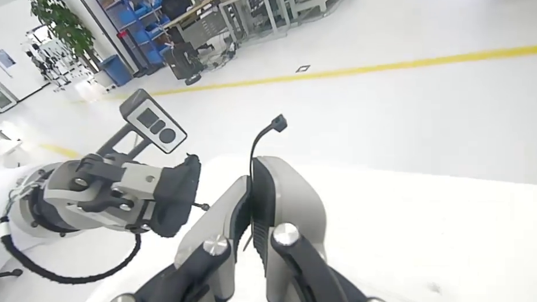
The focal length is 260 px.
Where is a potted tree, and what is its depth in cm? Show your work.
Pixel: (51, 11)
Endpoints: (57, 38), (78, 17)
Size in pixels = √((78 − 57)² + (38 − 17)²) = 30 px
Physical size ≈ 51.8 cm
Distance from the camera = focal length × physical size / size in pixels = 260 × 51.8 / 30 = 448.9 cm
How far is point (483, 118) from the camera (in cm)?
127.9
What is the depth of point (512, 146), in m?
1.119
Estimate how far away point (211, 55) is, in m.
3.918
